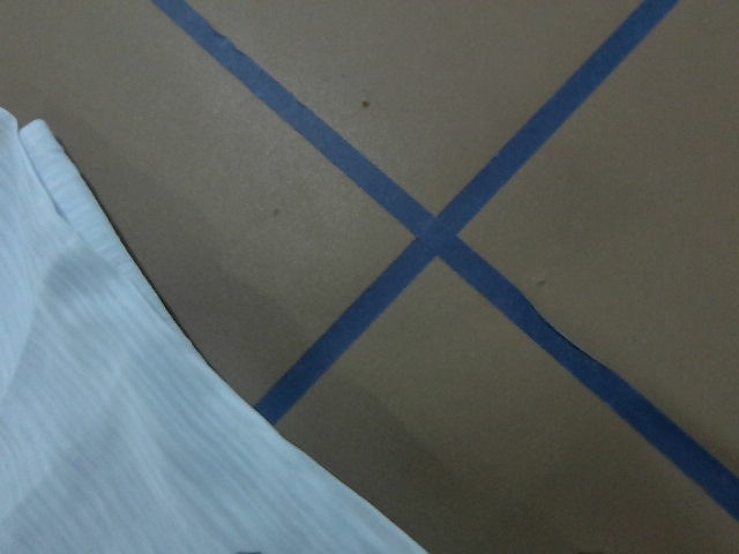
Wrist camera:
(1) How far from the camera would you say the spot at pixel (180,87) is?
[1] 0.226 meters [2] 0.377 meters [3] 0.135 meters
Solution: 1
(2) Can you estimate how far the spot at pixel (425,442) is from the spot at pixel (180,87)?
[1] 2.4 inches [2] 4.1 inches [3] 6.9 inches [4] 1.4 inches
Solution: 3
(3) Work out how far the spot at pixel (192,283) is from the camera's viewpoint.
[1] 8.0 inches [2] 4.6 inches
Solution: 1
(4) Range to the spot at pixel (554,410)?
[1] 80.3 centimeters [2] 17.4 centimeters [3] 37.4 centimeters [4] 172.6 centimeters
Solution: 2
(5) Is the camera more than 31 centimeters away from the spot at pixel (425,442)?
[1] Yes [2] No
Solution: 2
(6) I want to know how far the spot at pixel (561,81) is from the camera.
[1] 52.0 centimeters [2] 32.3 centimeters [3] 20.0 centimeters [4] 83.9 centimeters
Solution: 3
